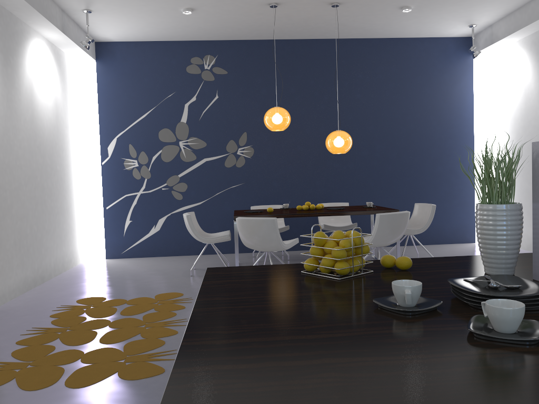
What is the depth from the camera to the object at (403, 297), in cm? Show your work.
Edge pixels: (373, 301), (441, 301)
True size parallel to the image plane ≈ 18.3 cm
Size in the image = 441 - 373 = 68 px
Focal length ≈ 470 px
Distance from the camera = focal length × true size / size in the image = 470 × 18.3 / 68 = 126.5 cm
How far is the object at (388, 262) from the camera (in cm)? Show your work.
Edge pixels: (380, 261), (395, 261)
True size parallel to the image plane ≈ 6.1 cm
Size in the image = 395 - 380 = 15 px
Distance from the camera = focal length × true size / size in the image = 470 × 6.1 / 15 = 191.1 cm
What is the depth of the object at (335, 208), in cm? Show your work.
Edge pixels: (325, 207), (344, 207)
True size parallel to the image plane ≈ 25.8 cm
Size in the image = 344 - 325 = 19 px
Distance from the camera = focal length × true size / size in the image = 470 × 25.8 / 19 = 638.2 cm
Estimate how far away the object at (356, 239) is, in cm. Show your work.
Edge pixels: (349, 230), (360, 245)
True size parallel to the image plane ≈ 6.9 cm
Size in the image = √((360 - 349)² + (245 - 230)²) = 19 px
Distance from the camera = focal length × true size / size in the image = 470 × 6.9 / 19 = 170.7 cm
